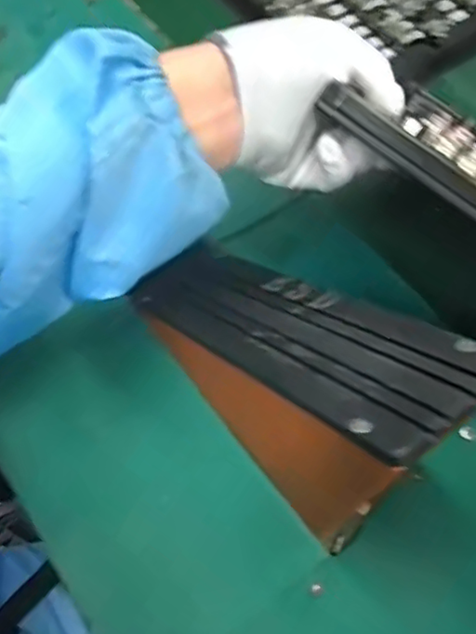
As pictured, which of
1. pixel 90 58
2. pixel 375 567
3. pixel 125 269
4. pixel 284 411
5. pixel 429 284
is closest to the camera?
pixel 90 58

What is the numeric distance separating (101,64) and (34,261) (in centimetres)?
10.0

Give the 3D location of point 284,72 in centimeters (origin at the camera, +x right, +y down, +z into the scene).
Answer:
(2.1, -11.8, 31.3)

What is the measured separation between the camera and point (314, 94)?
32.9 cm

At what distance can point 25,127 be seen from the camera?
0.928 ft

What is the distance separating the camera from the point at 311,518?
0.40 meters

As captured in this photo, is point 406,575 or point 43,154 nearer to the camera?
point 43,154

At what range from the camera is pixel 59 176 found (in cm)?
28.8

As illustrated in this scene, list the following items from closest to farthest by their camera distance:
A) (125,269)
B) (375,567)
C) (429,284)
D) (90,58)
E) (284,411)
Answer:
(90,58), (125,269), (284,411), (375,567), (429,284)

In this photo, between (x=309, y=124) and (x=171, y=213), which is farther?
(x=309, y=124)

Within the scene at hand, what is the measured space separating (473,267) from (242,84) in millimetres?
310

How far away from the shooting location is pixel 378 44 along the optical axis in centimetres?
64.5

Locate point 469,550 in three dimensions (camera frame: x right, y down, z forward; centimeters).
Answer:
(17.9, 18.4, 46.0)

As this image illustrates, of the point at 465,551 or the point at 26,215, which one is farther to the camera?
the point at 465,551

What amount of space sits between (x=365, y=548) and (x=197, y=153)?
1.167 ft

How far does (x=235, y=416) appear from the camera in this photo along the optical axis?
0.44 meters

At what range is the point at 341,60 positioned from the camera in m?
0.33

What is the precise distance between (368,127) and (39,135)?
173 mm

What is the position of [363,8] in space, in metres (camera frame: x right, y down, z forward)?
(0.128, -0.314, 0.672)

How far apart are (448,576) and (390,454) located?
0.28 m

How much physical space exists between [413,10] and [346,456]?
0.50 metres

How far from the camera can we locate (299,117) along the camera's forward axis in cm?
33.5

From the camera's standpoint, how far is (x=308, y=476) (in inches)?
16.20
